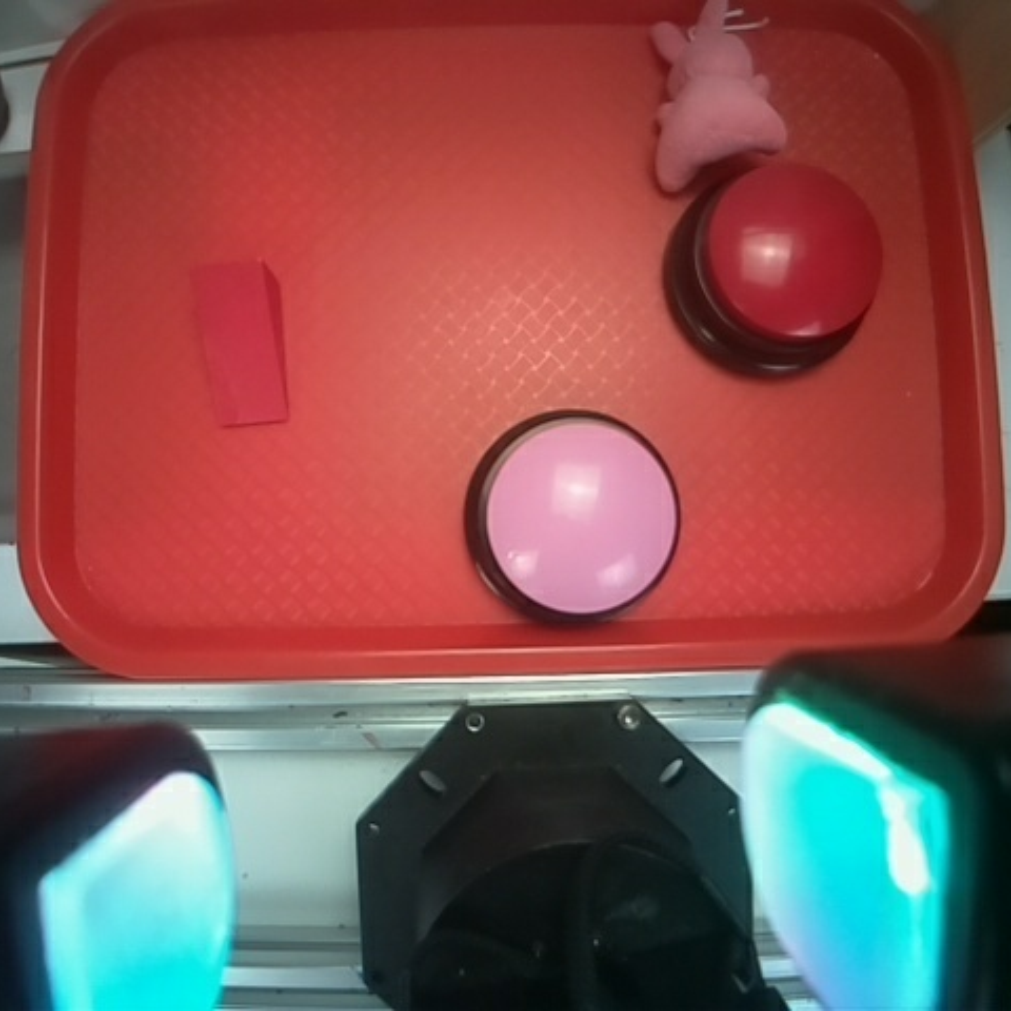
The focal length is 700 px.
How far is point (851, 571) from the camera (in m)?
0.286
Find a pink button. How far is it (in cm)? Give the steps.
Position in the image: (578, 517)
Edges: (466, 517), (679, 517)
Apparent size = 679 - 466 = 213 px
True size ≈ 7.9 cm
Distance = focal length × true size / apparent size = 700 × 7.9 / 213 = 26.0 cm
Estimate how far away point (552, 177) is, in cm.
29.0
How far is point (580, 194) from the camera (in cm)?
28.9
